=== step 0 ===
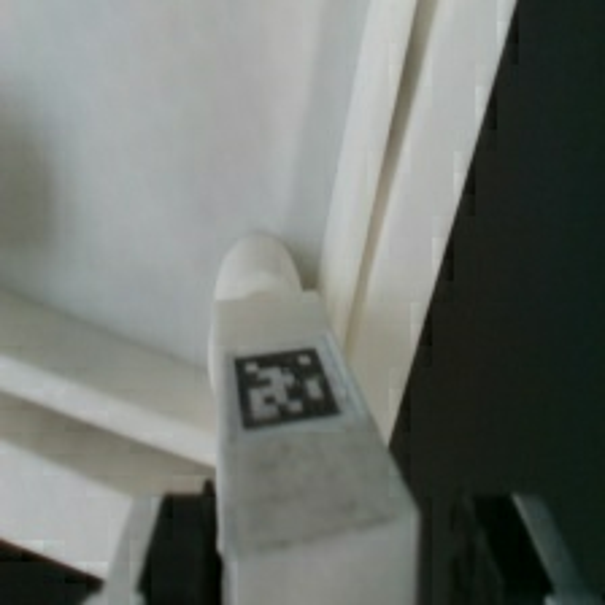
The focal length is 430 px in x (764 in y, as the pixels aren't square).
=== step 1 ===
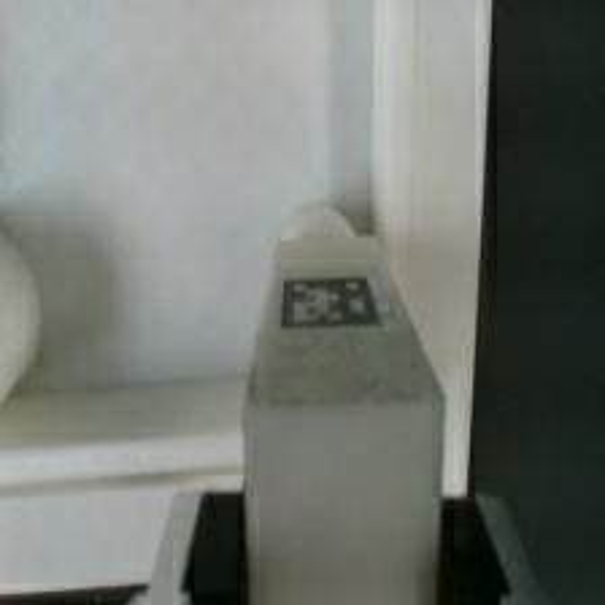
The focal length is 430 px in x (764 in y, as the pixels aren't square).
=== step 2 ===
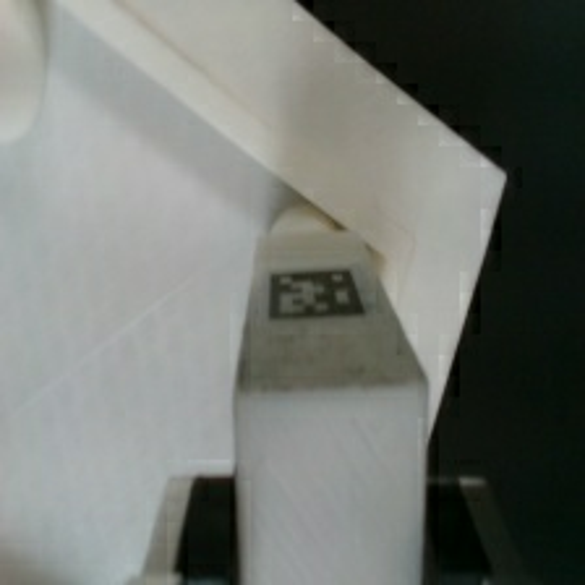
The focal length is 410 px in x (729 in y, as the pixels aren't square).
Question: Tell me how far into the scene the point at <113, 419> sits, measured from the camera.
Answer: 16.3 centimetres

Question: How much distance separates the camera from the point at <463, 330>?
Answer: 15.7 centimetres

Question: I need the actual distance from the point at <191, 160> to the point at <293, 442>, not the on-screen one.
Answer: 10.0 centimetres

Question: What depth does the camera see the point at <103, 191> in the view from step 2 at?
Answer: 15.0 centimetres

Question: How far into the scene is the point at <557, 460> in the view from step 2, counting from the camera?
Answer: 16.4 centimetres

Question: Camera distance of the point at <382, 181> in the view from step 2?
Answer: 12.4 centimetres

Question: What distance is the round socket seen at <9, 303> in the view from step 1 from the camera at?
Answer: 13.5 centimetres

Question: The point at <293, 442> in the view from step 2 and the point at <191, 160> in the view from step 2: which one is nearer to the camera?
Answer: the point at <293, 442> in the view from step 2

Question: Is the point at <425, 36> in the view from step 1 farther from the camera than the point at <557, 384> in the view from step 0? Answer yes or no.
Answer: no

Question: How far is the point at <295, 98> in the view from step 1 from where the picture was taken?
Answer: 14.4 centimetres

